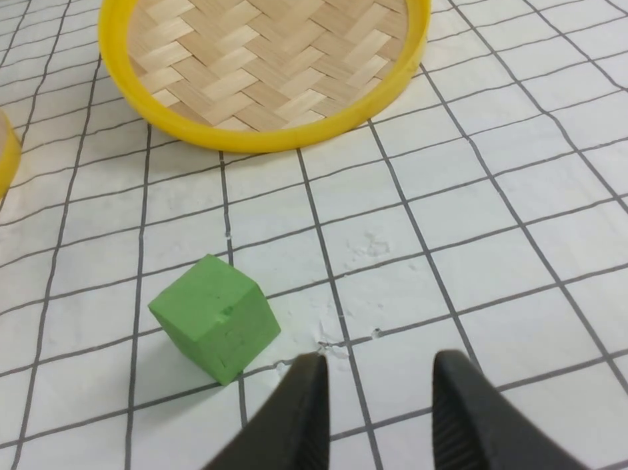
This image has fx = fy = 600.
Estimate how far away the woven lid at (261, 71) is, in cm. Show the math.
Actual size ≈ 19.5 cm
Edges: (111, 71), (415, 71)
Size in pixels = 415 - 111 = 304 px
Depth = focal length * actual size / size in pixels = 600 * 19.5 / 304 = 38.5 cm
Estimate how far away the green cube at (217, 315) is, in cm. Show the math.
Actual size ≈ 4.7 cm
Edges: (181, 275), (254, 357)
Size in pixels = sqrt((254 - 181)^2 + (357 - 275)^2) = 110 px
Depth = focal length * actual size / size in pixels = 600 * 4.7 / 110 = 25.6 cm
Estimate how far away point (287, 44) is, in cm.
42.6
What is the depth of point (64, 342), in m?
0.29
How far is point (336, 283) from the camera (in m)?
0.29
